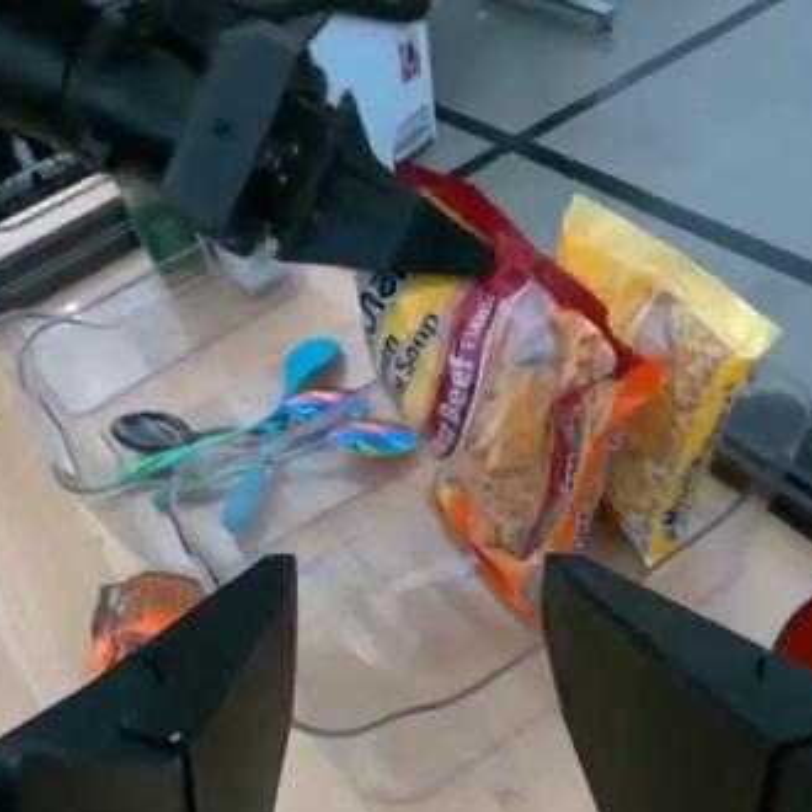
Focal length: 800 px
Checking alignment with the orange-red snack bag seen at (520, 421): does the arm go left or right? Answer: right
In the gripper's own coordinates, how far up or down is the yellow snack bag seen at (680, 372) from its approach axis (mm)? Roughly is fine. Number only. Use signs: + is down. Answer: 33
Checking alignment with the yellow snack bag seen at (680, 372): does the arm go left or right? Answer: right
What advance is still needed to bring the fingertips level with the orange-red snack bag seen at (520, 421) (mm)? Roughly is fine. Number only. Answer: 178
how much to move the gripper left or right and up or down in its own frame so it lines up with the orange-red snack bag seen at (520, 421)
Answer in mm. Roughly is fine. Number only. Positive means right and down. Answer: 54, 37
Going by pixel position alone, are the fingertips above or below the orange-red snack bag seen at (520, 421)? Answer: below
